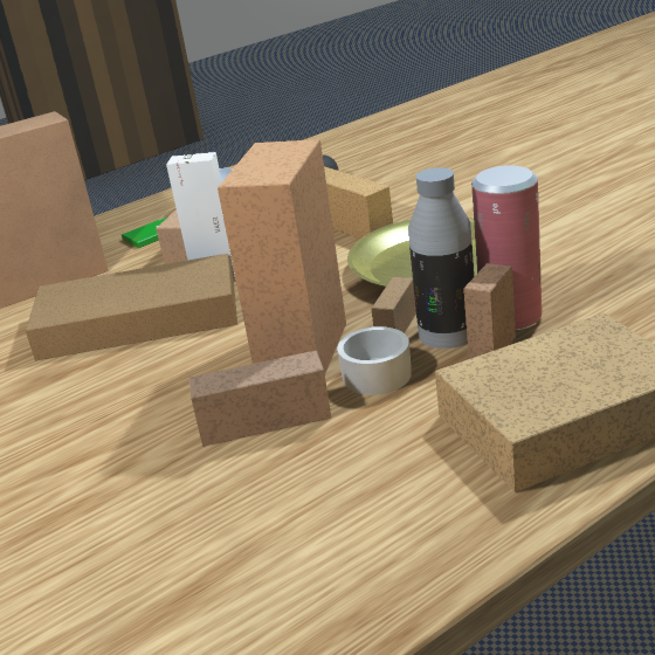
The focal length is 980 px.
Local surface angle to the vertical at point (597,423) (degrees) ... 0°
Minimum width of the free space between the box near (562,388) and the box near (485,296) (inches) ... 1.5 in
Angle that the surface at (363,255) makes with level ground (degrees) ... 35°
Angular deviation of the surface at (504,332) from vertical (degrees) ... 0°
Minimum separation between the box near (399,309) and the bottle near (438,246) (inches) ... 0.5 in
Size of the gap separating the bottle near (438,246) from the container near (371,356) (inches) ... 1.2 in
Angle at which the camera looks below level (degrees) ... 29°
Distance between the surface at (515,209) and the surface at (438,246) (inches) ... 2.7 in
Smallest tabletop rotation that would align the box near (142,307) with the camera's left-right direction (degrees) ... 7°
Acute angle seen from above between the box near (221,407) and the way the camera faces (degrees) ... 83°
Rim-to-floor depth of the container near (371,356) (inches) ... 1.1 in
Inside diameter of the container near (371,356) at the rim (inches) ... 1.9 in
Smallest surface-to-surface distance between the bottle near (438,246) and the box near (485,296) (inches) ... 0.4 in
